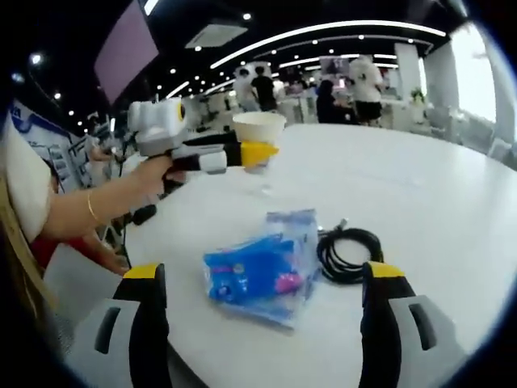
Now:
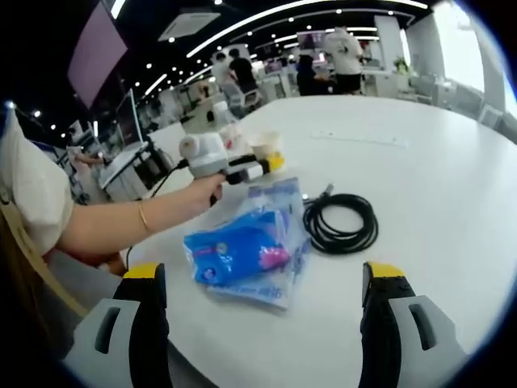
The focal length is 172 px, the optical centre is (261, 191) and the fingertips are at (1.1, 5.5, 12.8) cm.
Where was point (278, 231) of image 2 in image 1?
[295, 259]
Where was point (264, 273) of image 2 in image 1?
[277, 296]
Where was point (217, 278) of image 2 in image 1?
[231, 296]
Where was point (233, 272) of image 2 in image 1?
[247, 292]
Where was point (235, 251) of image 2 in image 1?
[251, 273]
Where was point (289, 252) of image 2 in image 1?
[302, 279]
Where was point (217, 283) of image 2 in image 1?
[231, 300]
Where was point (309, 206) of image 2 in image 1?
[323, 237]
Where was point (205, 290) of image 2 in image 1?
[218, 306]
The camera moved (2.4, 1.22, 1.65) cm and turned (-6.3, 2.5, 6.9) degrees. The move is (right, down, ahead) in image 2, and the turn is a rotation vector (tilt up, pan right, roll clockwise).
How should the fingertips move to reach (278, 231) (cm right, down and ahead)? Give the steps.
Match in image 1: (295, 259)
Lens distortion: too large to triangulate
Depth by eye: about 20.8 cm
Right of the camera: about 2.1 cm
Down from the camera: about 5.0 cm
From the fingertips = (right, down, depth) - fingertips = (2.1, 5.0, 20.8) - (1.1, 5.5, 12.8) = (1.0, -0.5, 8.0) cm
Would the fingertips close on that exact spot? no
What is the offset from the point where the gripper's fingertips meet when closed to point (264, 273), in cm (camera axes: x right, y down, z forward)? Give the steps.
Match in image 1: (277, 296)
Lens distortion: too large to triangulate
Depth by eye: about 19.8 cm
Right of the camera: about 0.3 cm
Down from the camera: about 10.4 cm
From the fingertips = (right, down, depth) - fingertips = (0.3, 10.4, 19.8) - (1.1, 5.5, 12.8) = (-0.8, 4.9, 7.0) cm
Would the fingertips close on that exact spot? no
